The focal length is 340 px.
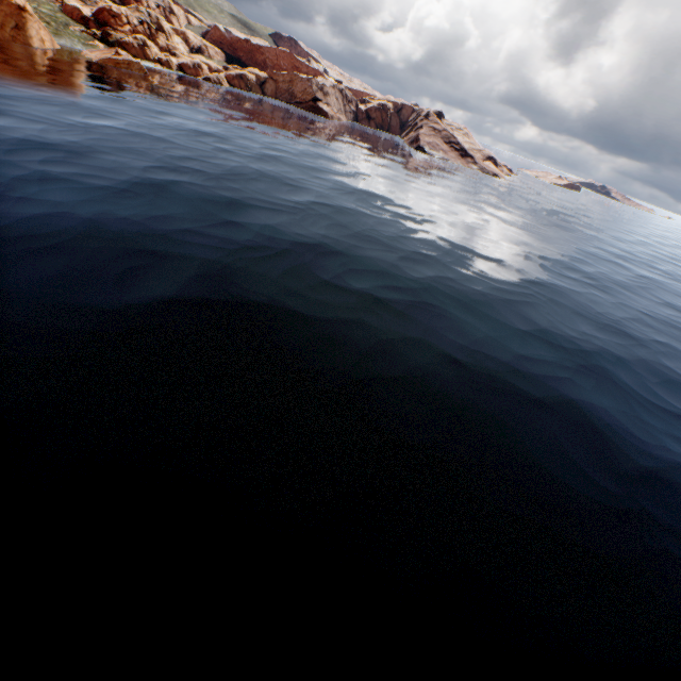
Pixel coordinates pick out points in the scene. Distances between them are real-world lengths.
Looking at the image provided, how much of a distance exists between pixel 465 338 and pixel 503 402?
4.56m

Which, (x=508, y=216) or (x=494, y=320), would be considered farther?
(x=508, y=216)

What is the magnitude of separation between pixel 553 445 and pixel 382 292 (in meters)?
11.4

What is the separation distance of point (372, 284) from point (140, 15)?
101m

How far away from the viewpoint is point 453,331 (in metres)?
18.9

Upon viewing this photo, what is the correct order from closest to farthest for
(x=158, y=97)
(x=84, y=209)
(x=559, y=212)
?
(x=84, y=209) → (x=158, y=97) → (x=559, y=212)

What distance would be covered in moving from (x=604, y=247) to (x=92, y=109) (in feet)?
237

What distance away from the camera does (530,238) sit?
4447cm

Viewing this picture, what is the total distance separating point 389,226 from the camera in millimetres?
31250

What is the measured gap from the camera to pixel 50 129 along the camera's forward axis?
26.1m

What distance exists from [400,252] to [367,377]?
15.5 meters

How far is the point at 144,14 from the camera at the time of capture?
7706 centimetres

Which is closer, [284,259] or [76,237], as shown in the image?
[76,237]

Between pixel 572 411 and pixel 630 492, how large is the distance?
398cm

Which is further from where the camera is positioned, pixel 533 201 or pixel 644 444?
pixel 533 201

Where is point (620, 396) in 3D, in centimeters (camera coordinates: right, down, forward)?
(1522, 303, 1848)

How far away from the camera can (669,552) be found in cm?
1120

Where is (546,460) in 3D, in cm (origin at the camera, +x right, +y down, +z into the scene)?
(786, 457, 1300)

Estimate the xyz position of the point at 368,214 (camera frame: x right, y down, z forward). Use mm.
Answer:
(2671, -11943, 32250)

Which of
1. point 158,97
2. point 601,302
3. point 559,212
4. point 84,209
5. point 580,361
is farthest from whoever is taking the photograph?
point 559,212

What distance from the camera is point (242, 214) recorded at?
23625 millimetres

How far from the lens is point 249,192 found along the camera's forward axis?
1092 inches

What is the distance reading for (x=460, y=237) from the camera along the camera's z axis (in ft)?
115
